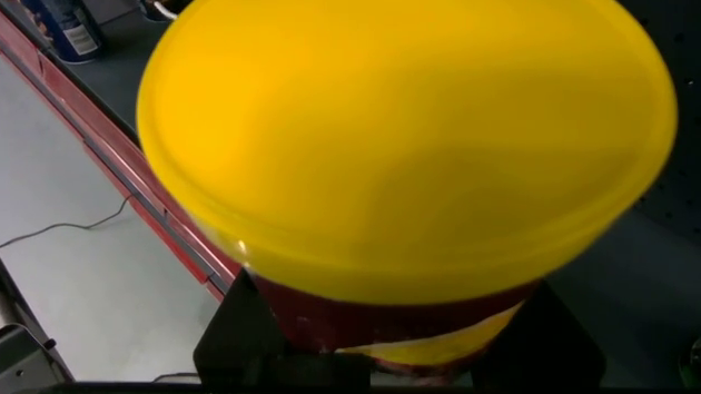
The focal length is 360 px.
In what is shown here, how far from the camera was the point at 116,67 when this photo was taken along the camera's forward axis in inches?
18.56

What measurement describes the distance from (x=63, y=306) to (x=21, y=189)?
54.2 centimetres

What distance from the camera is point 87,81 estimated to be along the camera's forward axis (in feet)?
1.50

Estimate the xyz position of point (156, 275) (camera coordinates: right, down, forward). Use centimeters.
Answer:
(-64.8, 26.2, 120.9)

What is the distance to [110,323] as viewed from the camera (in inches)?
44.94

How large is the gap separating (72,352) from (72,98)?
1.00 m

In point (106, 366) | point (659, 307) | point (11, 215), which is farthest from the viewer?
point (11, 215)

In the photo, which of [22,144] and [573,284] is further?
[22,144]

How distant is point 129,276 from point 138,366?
29.4cm

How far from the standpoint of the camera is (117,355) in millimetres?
1096

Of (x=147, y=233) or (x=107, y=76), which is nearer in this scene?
(x=107, y=76)

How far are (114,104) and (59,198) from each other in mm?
1226

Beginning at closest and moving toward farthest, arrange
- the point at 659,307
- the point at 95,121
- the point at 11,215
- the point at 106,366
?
1. the point at 659,307
2. the point at 95,121
3. the point at 106,366
4. the point at 11,215

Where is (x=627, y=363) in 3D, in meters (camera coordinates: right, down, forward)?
(0.215, 0.129, 0.285)

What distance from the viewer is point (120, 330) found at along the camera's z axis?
1131 millimetres

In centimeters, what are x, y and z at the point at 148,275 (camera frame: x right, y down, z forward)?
(-67.5, 26.2, 121.0)

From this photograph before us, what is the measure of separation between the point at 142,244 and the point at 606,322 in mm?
1344

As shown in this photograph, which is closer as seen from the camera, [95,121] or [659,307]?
[659,307]

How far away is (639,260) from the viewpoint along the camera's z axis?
333mm

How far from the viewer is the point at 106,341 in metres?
1.12

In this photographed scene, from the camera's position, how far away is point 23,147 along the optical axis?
1460 millimetres

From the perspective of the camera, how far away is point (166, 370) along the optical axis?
1.08 m

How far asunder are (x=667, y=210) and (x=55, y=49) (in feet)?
2.37
